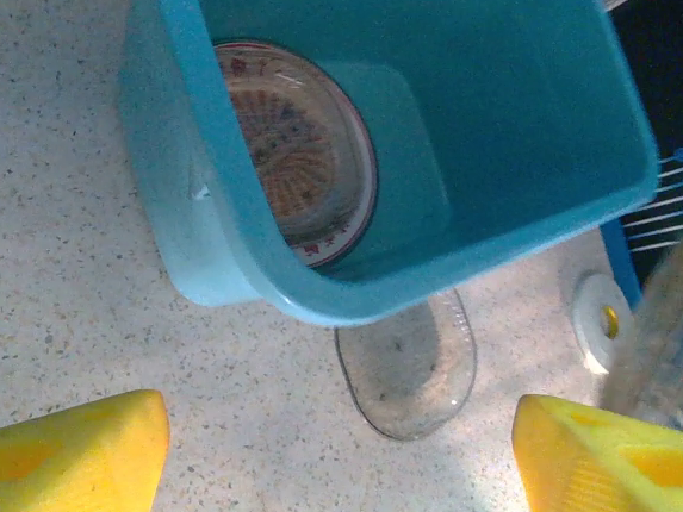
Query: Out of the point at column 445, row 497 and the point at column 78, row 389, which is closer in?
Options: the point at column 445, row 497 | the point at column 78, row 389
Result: the point at column 78, row 389
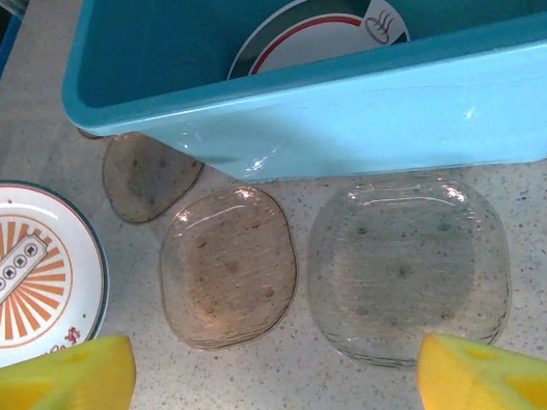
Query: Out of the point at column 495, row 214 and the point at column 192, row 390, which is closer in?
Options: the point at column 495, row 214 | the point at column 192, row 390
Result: the point at column 495, row 214
